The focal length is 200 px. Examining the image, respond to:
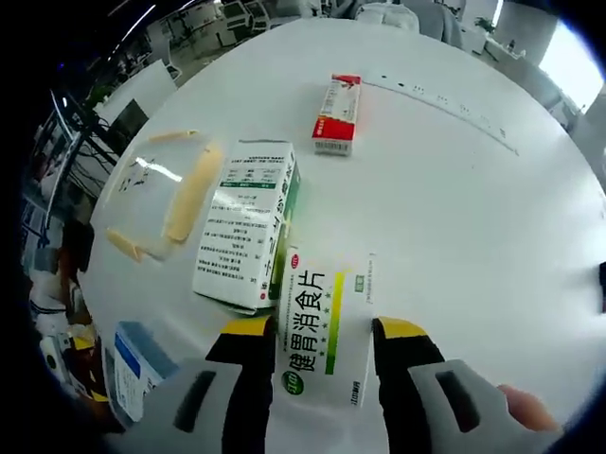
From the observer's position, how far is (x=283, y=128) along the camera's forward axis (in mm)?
211

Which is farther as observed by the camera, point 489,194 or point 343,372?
point 489,194

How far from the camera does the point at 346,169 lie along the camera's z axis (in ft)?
0.615

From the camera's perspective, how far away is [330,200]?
17.7cm

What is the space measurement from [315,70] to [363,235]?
11.68 inches

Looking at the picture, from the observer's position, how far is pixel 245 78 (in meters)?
0.269

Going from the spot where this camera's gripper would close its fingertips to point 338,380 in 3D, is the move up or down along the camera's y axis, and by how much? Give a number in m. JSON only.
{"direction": "down", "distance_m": 0.041}

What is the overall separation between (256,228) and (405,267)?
0.394ft

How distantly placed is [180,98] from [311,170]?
384 millimetres

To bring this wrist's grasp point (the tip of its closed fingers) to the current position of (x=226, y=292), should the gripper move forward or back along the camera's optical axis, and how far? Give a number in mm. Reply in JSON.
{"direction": "back", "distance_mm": 23}

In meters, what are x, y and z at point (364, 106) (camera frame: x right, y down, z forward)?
(0.051, -0.161, 0.221)

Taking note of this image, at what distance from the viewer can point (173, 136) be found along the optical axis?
0.208 meters

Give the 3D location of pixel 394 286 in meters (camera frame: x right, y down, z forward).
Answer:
(0.056, 0.045, 0.151)

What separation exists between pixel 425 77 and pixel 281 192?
1.200 feet

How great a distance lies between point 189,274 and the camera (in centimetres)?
15.9

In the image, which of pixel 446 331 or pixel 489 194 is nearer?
pixel 446 331

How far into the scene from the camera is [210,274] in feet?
0.355

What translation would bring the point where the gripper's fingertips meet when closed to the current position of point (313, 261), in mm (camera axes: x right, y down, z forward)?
(-18, -35, 1)

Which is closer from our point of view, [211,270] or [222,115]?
[211,270]

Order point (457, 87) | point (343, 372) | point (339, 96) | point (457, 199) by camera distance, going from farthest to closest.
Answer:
1. point (457, 87)
2. point (339, 96)
3. point (457, 199)
4. point (343, 372)

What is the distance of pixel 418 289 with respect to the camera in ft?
0.489

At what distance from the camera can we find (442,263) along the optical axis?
0.508 ft

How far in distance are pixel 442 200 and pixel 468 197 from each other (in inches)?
1.51

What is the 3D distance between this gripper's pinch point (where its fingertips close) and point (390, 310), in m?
0.045

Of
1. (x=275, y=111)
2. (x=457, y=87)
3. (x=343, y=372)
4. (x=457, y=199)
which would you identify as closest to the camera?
(x=343, y=372)

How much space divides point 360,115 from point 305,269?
7.67 inches

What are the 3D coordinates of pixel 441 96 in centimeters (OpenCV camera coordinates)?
(19.4, -22.2, 23.5)
